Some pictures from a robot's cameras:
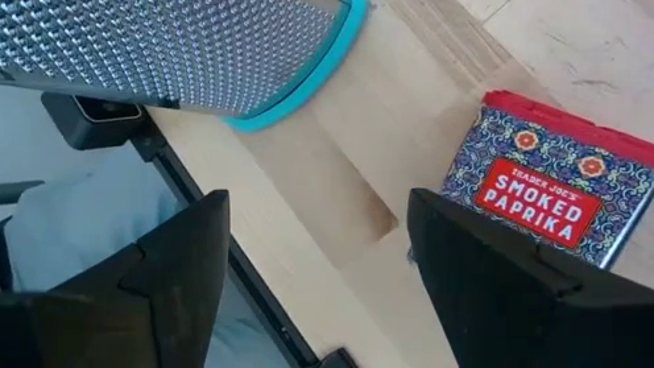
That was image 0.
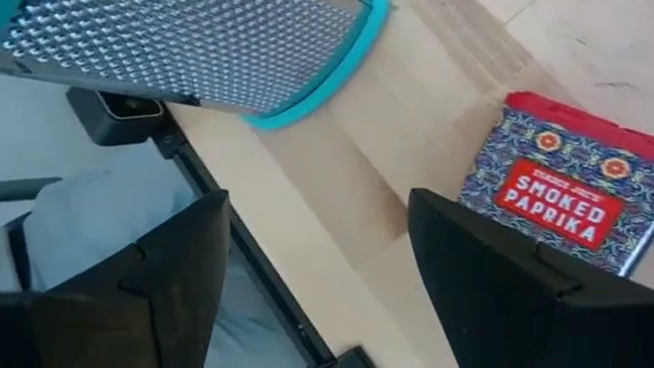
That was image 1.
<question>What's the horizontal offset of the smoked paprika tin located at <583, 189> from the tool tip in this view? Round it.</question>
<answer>4 inches to the right</answer>
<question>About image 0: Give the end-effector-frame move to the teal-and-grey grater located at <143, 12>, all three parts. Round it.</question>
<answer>2 inches to the left, then 2 inches up, then 1 inch forward</answer>
